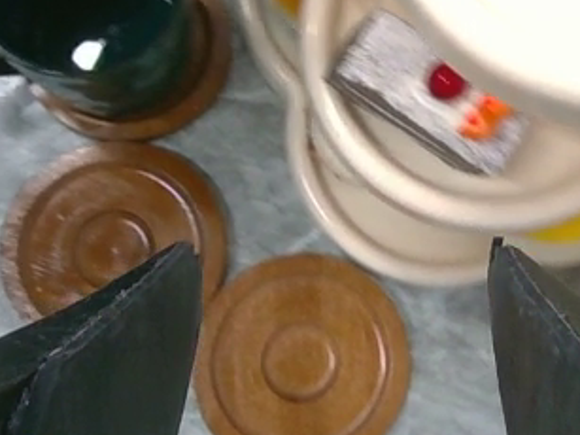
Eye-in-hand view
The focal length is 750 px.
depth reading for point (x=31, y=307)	380 mm
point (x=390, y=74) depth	234 mm
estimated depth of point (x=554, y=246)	358 mm
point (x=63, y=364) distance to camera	90 mm
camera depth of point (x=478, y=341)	395 mm
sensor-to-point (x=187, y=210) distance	387 mm
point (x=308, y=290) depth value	386 mm
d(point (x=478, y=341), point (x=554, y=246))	70 mm
